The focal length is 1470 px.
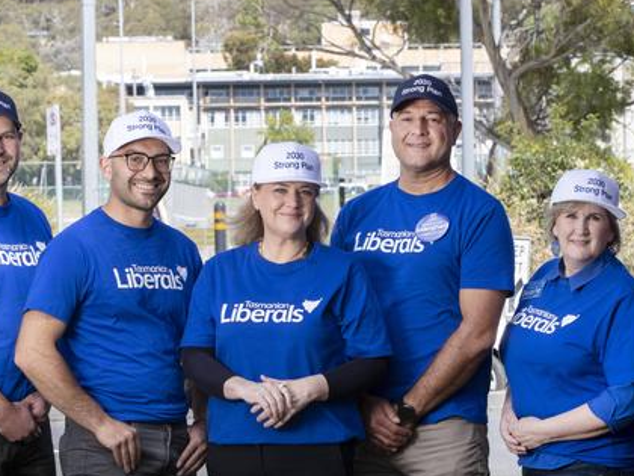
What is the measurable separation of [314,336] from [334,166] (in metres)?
37.0

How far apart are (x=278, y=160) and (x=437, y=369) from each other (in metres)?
0.97

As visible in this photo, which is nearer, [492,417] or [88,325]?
[88,325]

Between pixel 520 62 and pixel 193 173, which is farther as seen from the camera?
pixel 193 173

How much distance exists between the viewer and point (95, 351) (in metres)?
5.37

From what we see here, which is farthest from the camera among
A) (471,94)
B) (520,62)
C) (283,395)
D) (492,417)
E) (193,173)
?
(193,173)

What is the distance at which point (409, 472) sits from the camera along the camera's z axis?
5.69 meters

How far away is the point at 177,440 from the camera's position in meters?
5.49

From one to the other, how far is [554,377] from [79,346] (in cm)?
173

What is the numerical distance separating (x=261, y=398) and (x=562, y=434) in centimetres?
108

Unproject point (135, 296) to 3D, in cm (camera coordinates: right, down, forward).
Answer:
(-66, 21, 536)

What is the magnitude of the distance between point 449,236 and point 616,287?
2.25ft

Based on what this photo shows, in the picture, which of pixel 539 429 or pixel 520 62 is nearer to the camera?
pixel 539 429

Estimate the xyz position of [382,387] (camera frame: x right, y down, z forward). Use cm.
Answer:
(25, 57, 565)

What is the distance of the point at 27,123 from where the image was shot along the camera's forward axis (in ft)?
258

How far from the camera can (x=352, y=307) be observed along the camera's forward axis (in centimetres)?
525

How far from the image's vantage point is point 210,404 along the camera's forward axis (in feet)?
17.5

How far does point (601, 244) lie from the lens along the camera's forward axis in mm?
5390

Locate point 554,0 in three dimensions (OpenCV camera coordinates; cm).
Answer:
(480, -478, 2983)

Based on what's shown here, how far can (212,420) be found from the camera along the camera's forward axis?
5301 millimetres

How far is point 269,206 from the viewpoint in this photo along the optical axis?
532 cm

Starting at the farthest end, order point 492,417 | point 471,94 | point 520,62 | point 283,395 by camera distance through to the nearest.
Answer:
point 520,62 → point 471,94 → point 492,417 → point 283,395

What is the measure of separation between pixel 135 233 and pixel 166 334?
1.30ft
